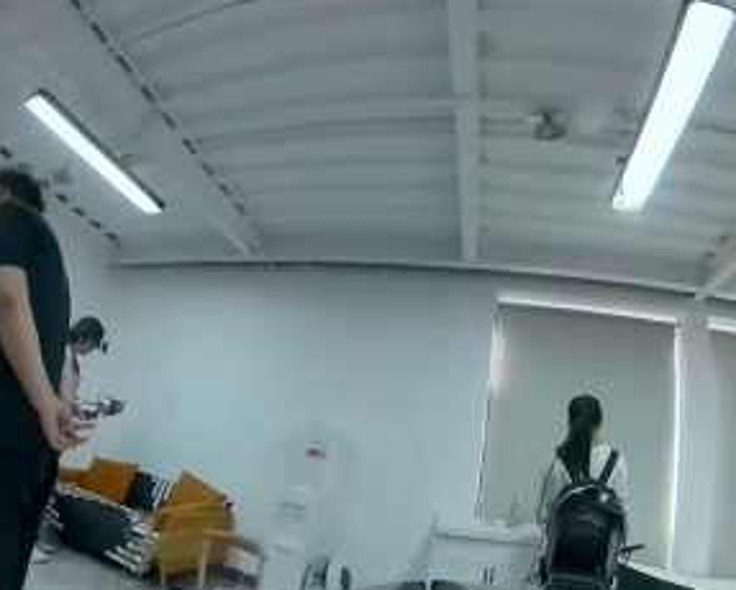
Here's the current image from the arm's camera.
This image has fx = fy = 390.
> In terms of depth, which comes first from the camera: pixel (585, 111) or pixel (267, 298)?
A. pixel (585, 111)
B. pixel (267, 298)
A
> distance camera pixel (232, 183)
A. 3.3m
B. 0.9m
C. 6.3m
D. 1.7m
A
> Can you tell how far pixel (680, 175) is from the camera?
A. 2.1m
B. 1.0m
A
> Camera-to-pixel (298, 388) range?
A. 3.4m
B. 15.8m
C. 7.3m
A
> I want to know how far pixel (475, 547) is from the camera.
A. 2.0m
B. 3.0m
A
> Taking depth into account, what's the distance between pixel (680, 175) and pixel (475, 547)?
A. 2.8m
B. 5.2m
A
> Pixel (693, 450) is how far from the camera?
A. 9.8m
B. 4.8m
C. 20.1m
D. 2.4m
D
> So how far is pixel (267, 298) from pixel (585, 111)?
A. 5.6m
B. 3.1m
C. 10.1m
B
